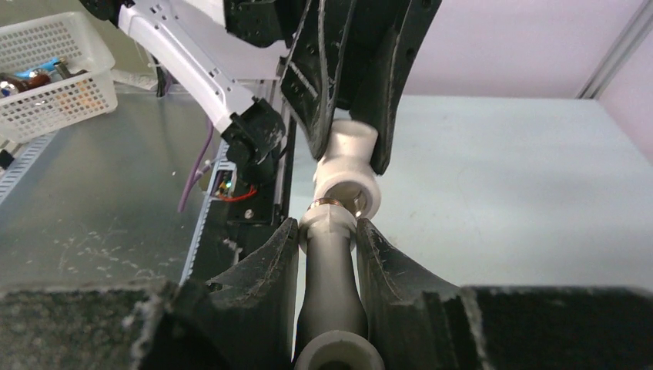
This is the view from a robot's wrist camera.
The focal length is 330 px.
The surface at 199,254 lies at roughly 0.493 m from the camera.
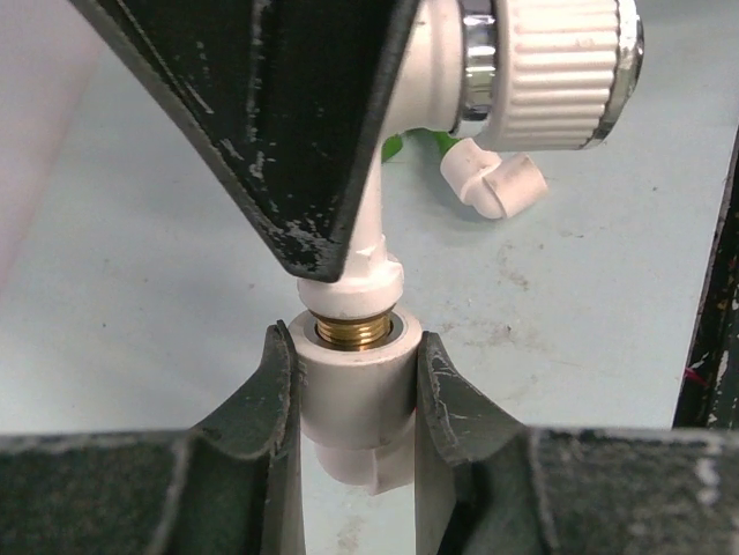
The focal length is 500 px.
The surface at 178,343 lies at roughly 0.450 m from the camera.
